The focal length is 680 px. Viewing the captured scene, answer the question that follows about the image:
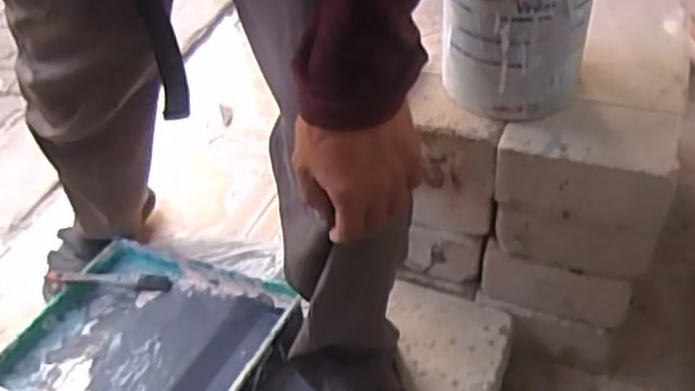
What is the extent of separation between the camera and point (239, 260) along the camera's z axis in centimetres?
107.3

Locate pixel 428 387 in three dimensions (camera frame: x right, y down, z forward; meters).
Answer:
(0.107, 0.254, 0.903)

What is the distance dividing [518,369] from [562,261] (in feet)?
0.694

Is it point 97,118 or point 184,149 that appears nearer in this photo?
point 97,118

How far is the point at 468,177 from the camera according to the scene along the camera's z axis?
2.772ft

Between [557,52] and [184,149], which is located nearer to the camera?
[557,52]

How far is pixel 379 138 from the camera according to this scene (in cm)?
46.8

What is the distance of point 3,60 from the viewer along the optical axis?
7.572 feet

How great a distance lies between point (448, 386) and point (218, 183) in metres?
0.675

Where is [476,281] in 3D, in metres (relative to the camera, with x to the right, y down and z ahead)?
(0.193, 0.127, 1.007)

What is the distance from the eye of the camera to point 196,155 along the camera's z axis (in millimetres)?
1426

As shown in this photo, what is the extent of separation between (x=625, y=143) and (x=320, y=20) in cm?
47.3

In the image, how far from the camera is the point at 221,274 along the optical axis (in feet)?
3.318

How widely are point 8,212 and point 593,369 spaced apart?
3.788 ft

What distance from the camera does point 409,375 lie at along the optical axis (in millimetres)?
917

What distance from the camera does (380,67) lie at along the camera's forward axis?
0.457 meters

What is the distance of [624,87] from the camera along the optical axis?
0.842 metres

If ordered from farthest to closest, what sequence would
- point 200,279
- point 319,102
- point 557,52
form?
point 200,279 > point 557,52 > point 319,102

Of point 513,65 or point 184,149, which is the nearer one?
point 513,65

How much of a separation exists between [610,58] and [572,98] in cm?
11.7

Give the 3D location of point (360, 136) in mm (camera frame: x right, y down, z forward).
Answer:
(9, -40, 464)

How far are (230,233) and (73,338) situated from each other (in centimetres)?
36.0

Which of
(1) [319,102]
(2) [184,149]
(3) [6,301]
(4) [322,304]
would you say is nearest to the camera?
(1) [319,102]
